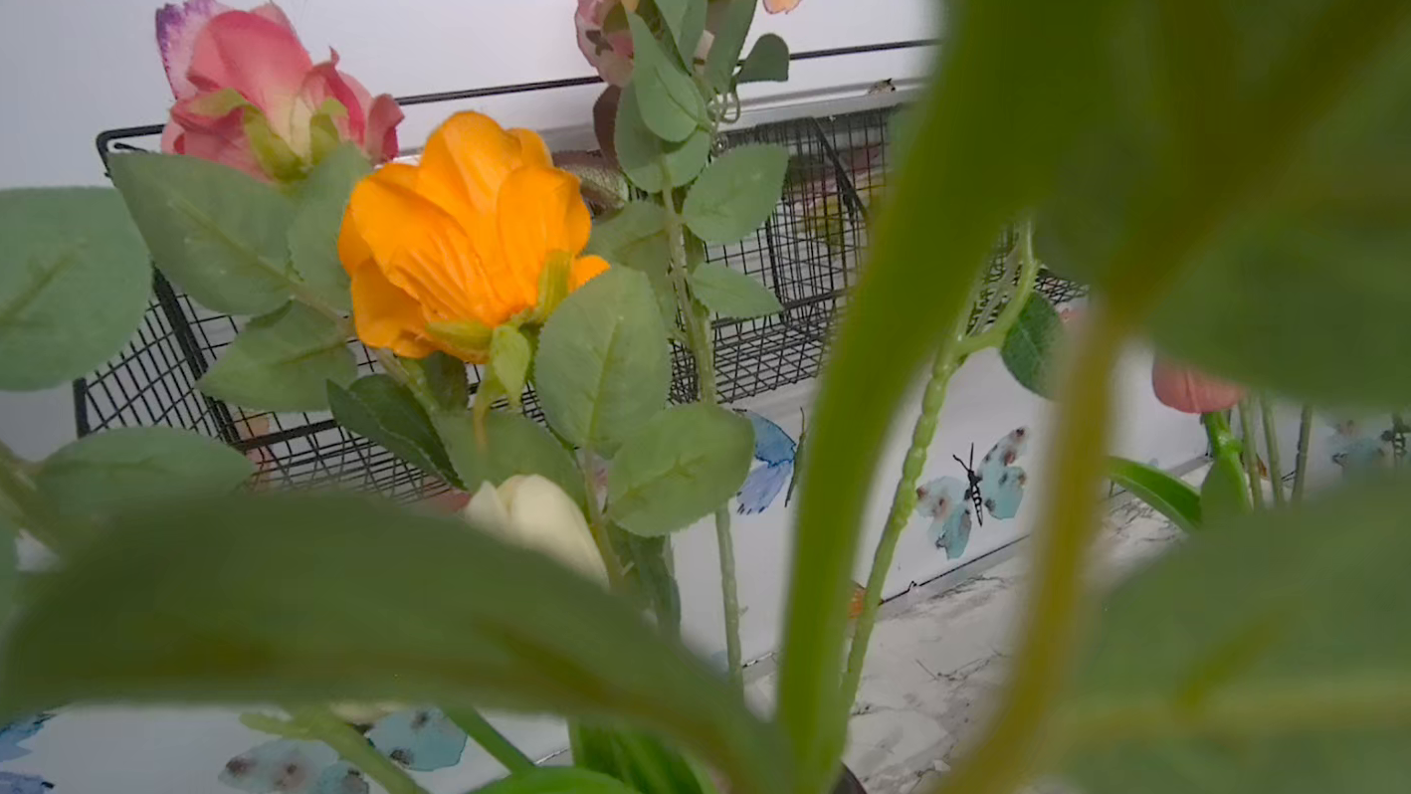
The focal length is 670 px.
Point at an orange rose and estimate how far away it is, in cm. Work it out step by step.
Location: (464, 231)
Edge pixels: (355, 322), (557, 168)
Size in pixels = √((557 − 355)² + (322 − 168)²) = 254 px
Real size ≈ 7.1 cm
Distance from the camera = focal length × real size / size in pixels = 670 × 7.1 / 254 = 18.7 cm
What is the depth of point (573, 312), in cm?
20.0
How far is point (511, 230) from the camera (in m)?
0.19
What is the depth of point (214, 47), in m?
0.21
